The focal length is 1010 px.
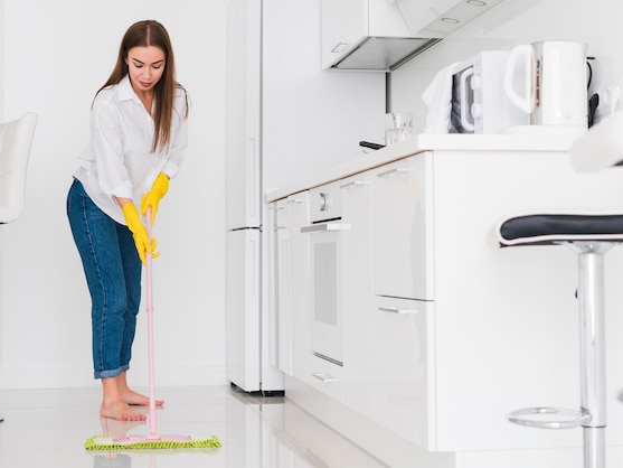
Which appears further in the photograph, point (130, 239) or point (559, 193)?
point (130, 239)

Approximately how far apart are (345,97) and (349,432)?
1.69 meters

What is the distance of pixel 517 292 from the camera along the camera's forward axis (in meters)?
2.21

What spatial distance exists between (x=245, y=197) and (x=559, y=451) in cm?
225

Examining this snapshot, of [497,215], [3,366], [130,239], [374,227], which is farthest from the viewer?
[3,366]

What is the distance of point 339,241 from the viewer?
9.79ft

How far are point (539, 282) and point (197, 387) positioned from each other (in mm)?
2687

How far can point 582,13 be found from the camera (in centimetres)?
260

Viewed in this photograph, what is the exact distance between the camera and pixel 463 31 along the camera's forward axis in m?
3.53

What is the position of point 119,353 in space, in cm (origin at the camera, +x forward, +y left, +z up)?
(373, 71, -44)

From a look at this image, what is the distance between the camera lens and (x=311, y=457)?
282cm

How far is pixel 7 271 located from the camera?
464cm

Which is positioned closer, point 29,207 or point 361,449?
point 361,449

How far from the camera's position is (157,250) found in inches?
187

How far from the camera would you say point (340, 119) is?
14.0ft

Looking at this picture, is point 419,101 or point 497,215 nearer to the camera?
point 497,215

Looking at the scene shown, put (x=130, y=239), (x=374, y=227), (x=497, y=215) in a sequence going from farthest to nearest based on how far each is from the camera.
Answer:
1. (x=130, y=239)
2. (x=374, y=227)
3. (x=497, y=215)

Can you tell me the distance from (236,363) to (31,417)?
1.00 meters

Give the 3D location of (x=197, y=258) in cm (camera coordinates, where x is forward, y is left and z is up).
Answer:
(481, 55, -11)

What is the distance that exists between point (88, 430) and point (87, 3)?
2234 mm

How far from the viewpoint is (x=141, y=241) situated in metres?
3.42

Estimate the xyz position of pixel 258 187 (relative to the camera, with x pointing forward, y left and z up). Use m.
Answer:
(4.20, 0.22, 0.19)

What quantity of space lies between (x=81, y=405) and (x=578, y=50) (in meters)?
2.51
